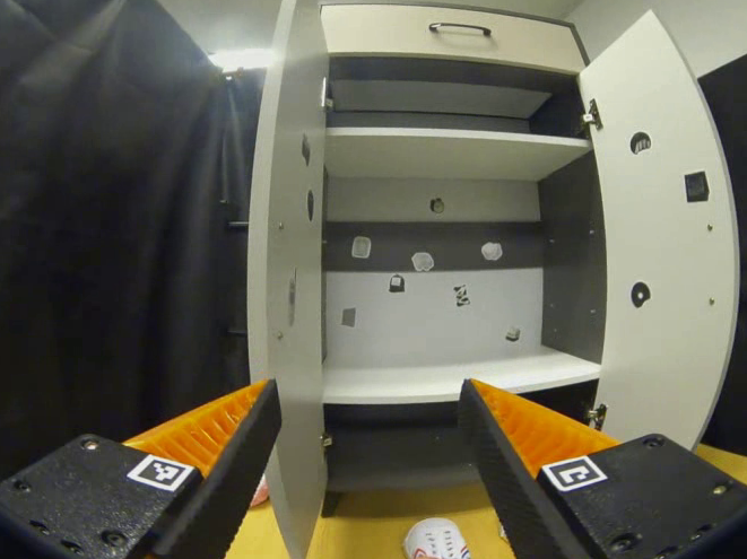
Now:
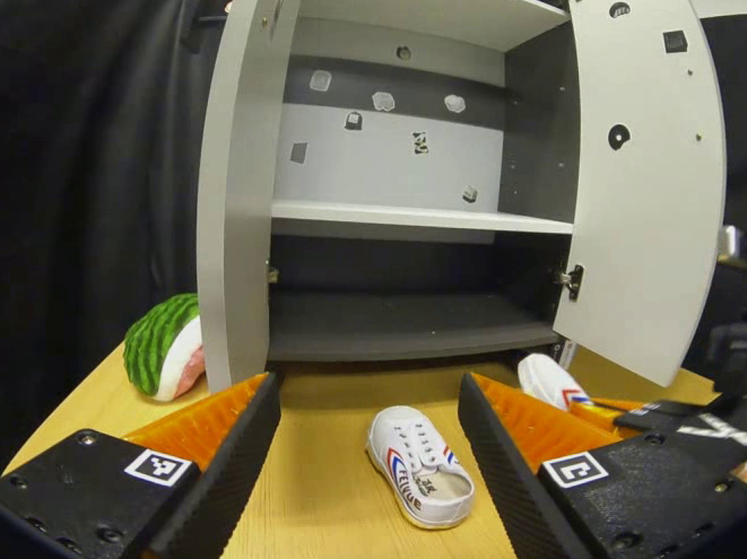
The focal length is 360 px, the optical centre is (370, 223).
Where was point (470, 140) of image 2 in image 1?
[510, 284]
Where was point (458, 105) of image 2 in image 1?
[495, 252]
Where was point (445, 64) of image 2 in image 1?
[479, 210]
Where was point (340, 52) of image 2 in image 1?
[376, 214]
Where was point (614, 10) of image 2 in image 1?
[635, 143]
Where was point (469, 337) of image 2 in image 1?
hidden
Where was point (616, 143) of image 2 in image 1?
[638, 301]
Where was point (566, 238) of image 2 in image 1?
[593, 382]
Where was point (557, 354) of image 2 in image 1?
hidden
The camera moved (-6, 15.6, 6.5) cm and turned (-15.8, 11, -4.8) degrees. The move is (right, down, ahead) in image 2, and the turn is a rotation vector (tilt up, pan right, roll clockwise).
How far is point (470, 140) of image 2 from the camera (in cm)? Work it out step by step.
In image 1: (510, 284)
Lens distortion: too large to triangulate
Estimated depth ≈ 74.9 cm
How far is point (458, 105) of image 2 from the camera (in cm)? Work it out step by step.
In image 1: (495, 252)
Lens distortion: too large to triangulate
Estimated depth ≈ 71.9 cm
